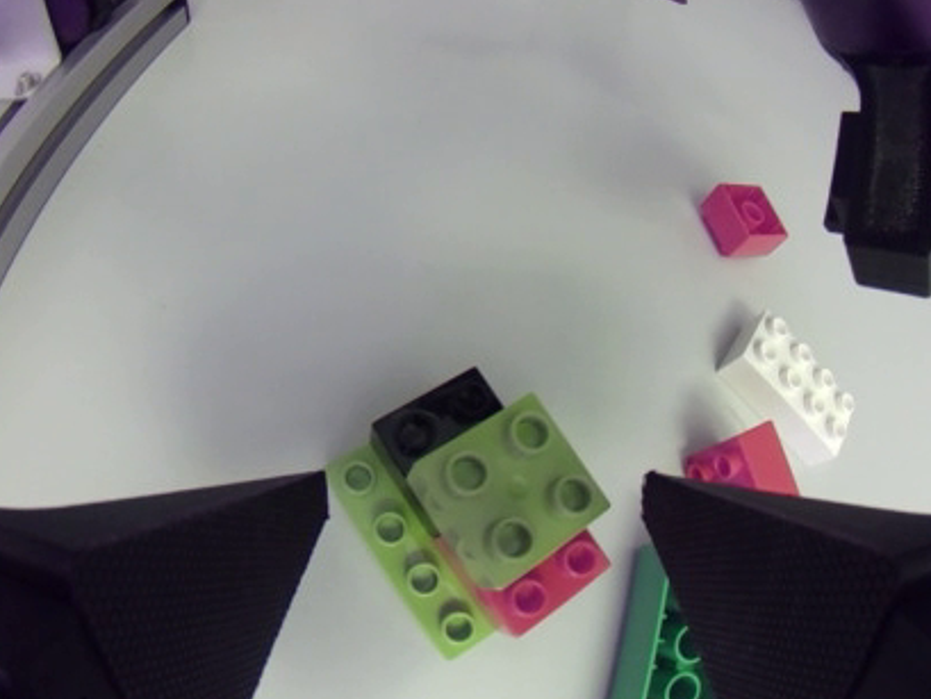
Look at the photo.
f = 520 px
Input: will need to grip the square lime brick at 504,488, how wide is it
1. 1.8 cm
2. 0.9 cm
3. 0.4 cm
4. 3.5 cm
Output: 4
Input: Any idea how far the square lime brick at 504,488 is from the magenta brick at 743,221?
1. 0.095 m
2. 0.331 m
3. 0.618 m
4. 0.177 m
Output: 4
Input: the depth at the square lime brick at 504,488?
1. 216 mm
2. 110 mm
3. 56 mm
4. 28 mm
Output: 2
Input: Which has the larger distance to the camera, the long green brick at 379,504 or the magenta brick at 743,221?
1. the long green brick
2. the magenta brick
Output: 2
